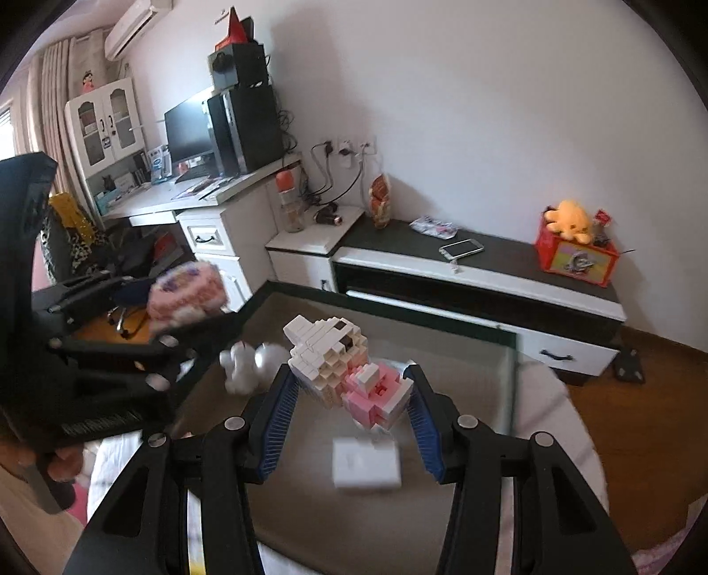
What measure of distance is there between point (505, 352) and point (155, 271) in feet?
7.831

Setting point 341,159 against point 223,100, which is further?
point 341,159

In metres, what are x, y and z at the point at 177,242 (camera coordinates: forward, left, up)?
(2.013, 1.499, 0.536)

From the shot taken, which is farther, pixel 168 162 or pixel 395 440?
pixel 168 162

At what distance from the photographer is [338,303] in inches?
11.24

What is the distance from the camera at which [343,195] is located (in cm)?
120.3

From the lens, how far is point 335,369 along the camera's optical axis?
9.6 centimetres

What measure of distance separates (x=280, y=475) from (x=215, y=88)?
47.93 inches

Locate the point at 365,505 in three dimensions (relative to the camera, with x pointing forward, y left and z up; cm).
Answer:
(16.9, -1.3, -15.7)

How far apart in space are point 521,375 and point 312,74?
1.257 metres

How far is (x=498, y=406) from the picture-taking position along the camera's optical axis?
20.6cm

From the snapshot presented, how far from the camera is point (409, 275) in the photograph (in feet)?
2.968

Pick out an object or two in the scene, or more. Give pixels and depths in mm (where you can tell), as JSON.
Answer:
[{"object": "box floor", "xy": [465, 376], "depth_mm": 232}, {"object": "worktop", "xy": [558, 425], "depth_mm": 185}, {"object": "white figurine", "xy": [248, 365], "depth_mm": 235}, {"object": "pink brick ring", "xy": [186, 292]}, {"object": "white-and-pink brick animal", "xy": [345, 367], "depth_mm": 97}, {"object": "white cube", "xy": [367, 462], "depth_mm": 178}]

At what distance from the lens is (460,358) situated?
24.4cm

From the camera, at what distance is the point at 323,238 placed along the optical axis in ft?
3.413

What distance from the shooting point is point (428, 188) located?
1033mm

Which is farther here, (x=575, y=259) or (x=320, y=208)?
(x=320, y=208)

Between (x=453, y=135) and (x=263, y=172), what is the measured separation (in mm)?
758
